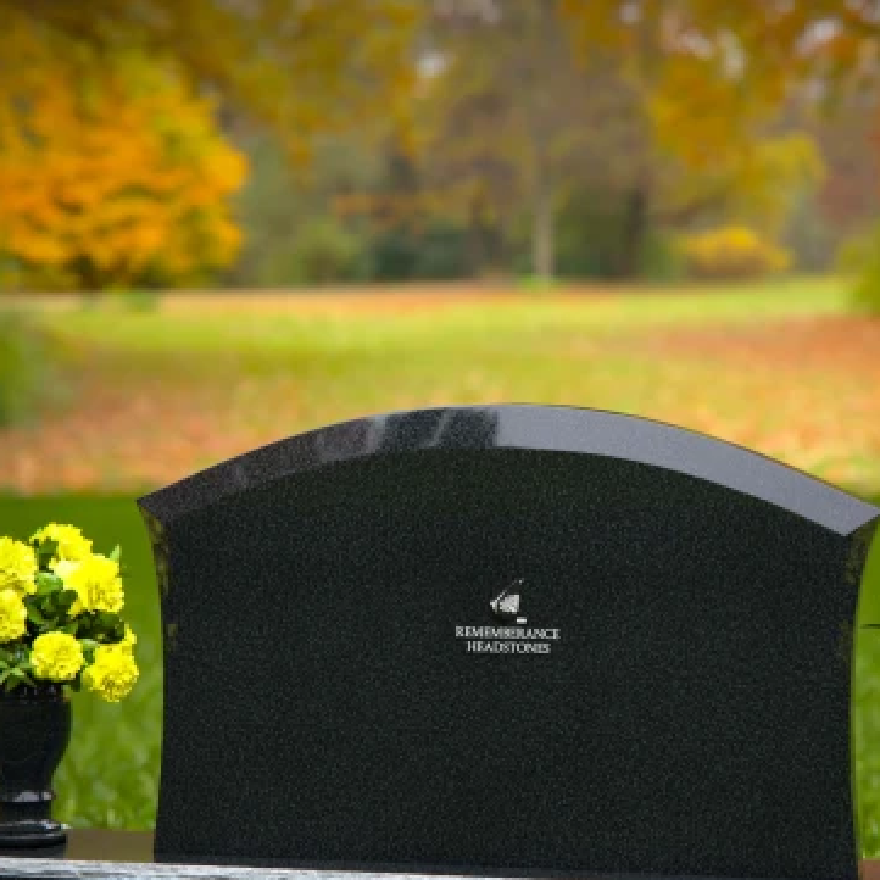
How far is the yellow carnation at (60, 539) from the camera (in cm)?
475.8
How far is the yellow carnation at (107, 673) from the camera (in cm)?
465.2
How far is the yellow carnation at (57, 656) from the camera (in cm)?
453.1
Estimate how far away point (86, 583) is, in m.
4.645
